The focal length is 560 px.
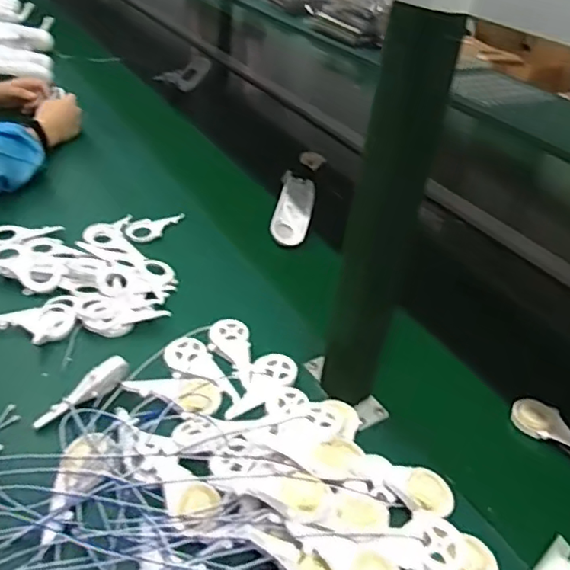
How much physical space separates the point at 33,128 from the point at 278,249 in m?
0.48

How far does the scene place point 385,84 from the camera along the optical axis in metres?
0.42

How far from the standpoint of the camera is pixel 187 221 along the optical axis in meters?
0.85

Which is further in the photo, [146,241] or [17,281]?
[146,241]

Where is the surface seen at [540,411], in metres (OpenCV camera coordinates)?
(0.272, 0.132, 0.621)

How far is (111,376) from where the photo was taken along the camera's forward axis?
1.884 ft

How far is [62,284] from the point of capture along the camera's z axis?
0.71 meters

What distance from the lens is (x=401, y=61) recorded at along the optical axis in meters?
0.41

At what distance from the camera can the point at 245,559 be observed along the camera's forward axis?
1.520ft

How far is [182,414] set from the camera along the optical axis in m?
0.55

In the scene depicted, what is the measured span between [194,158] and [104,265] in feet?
2.13

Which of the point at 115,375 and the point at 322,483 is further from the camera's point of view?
the point at 115,375

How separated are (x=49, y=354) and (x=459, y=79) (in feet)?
5.08

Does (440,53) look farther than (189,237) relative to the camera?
No

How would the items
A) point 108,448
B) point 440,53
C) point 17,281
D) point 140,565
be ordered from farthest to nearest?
point 17,281 > point 108,448 > point 140,565 > point 440,53

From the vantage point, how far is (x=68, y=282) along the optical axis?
28.00 inches

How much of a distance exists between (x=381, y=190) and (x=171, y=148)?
948 mm

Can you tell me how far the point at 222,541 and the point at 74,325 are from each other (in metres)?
0.30

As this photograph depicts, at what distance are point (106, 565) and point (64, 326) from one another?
0.28m

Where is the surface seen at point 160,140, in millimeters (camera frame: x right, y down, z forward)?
(-298, -346, 1318)

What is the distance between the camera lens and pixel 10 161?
2.837 feet

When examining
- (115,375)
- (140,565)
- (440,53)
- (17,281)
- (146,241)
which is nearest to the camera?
(440,53)

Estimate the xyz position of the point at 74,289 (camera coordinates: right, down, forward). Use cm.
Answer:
(-26.1, 0.3, 71.0)
